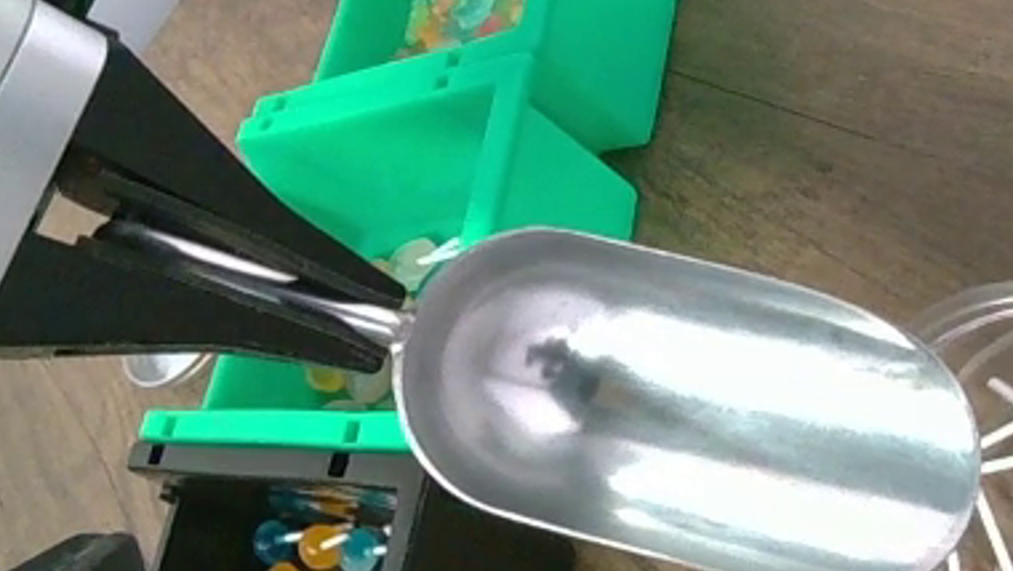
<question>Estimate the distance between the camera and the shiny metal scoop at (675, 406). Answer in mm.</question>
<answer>209</answer>
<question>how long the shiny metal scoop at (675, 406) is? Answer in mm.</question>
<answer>118</answer>
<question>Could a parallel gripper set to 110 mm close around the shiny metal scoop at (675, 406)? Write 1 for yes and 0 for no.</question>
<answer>1</answer>
